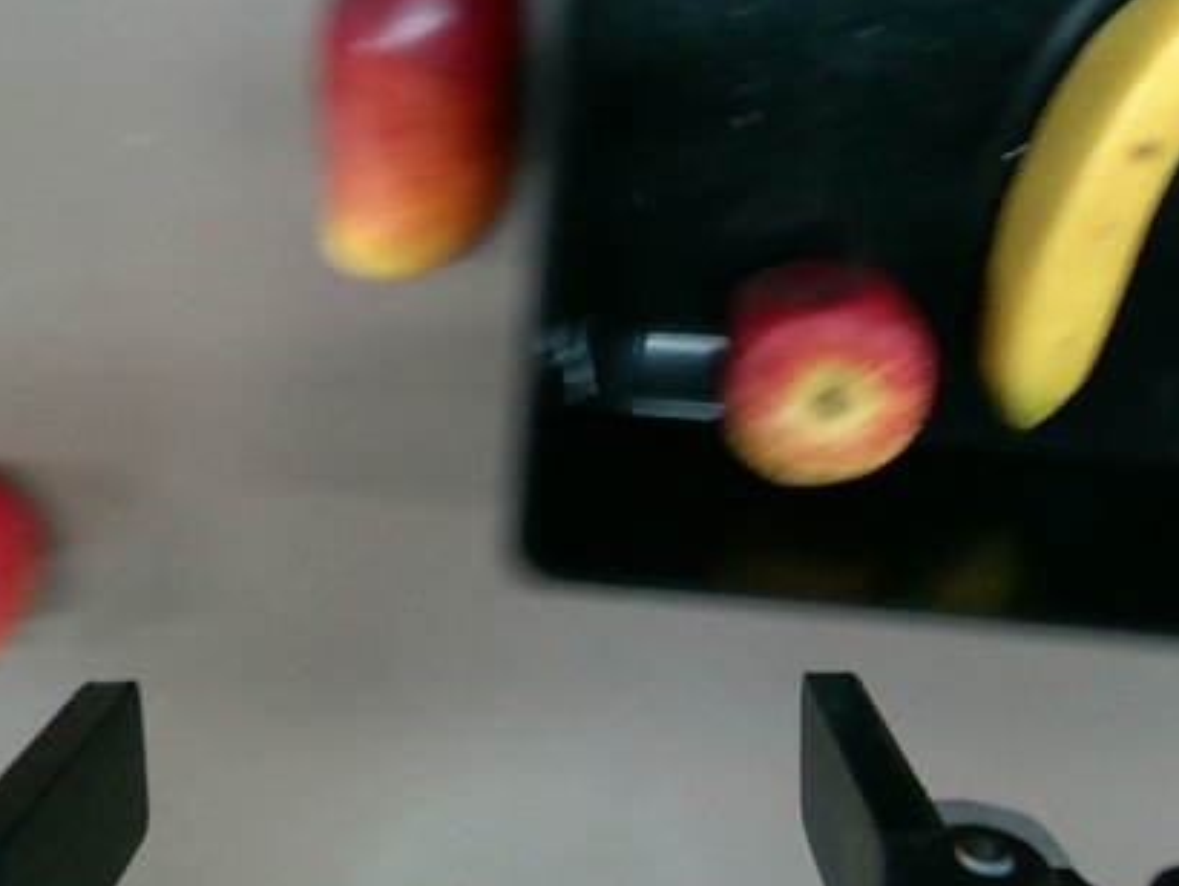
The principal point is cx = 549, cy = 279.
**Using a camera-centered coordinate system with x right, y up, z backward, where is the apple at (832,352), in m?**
(0.088, -0.022, -0.345)

